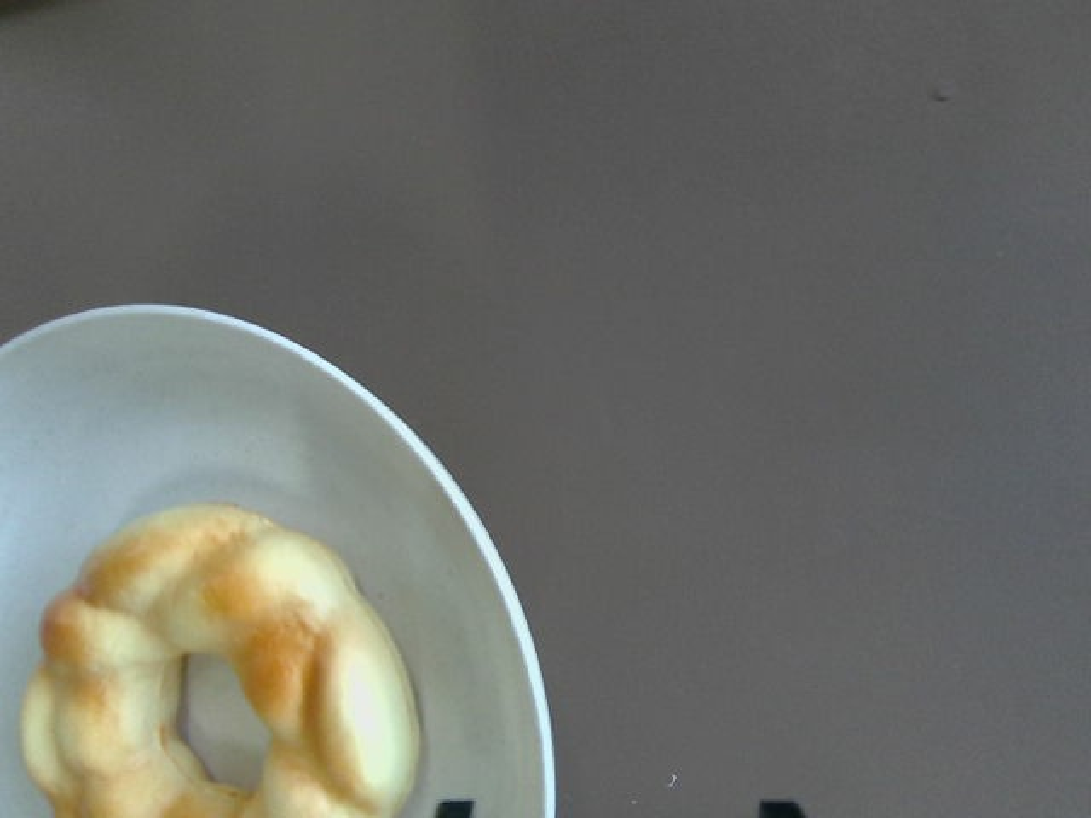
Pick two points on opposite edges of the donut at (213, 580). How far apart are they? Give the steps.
Actual size ≈ 9.1 cm
Edges: (43, 661), (401, 661)
Size in pixels = 401 − 43 = 358 px
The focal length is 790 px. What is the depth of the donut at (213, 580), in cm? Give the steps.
Distance = focal length × actual size ÷ size in pixels = 790 × 9.1 ÷ 358 = 20.1 cm
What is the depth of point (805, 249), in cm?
26.4
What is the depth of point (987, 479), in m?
0.25
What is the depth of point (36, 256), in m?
0.36
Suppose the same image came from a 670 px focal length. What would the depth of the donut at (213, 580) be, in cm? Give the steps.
Distance = focal length × actual size ÷ size in pixels = 670 × 9.1 ÷ 358 = 17.0 cm
